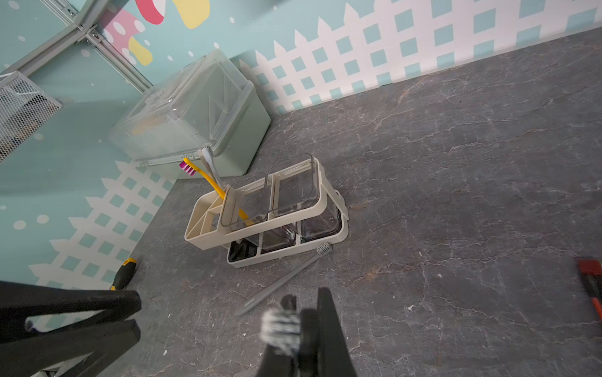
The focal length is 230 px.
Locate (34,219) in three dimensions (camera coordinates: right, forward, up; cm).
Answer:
(-64.5, 56.0, -7.0)

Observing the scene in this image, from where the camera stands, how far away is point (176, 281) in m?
0.495

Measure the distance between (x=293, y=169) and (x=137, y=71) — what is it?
0.723 m

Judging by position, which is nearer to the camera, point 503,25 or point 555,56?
point 555,56

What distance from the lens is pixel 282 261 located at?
0.389m

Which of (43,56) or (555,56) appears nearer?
(555,56)

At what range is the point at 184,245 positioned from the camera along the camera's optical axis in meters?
0.552

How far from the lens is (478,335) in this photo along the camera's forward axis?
0.230m

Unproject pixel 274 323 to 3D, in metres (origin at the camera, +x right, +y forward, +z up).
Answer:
(-0.010, 0.084, -0.045)

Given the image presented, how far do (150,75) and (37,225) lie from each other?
0.483 metres

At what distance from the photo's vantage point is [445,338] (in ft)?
0.789

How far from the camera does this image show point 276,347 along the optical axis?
0.225 feet

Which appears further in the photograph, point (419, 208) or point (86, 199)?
point (86, 199)

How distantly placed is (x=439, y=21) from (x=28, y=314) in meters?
0.609

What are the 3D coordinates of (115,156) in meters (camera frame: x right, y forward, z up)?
(-0.559, 0.692, 0.090)

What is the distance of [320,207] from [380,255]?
105mm

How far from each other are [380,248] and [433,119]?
230mm

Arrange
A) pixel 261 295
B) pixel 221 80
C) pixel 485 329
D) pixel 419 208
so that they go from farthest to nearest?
pixel 221 80, pixel 261 295, pixel 419 208, pixel 485 329

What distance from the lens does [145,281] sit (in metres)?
0.552

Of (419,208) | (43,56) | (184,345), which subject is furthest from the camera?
(43,56)

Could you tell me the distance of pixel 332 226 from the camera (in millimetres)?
343

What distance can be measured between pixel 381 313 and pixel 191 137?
0.455m

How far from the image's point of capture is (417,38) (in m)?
0.454
